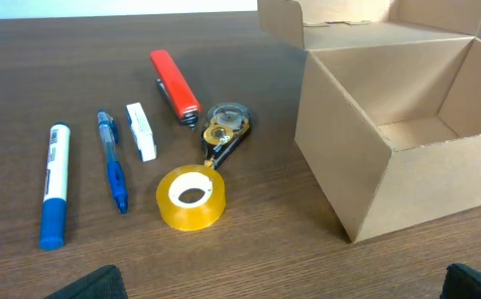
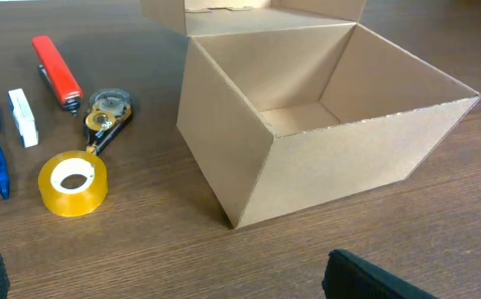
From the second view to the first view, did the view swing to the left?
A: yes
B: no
A
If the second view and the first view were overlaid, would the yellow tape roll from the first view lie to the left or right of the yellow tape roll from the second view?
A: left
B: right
B
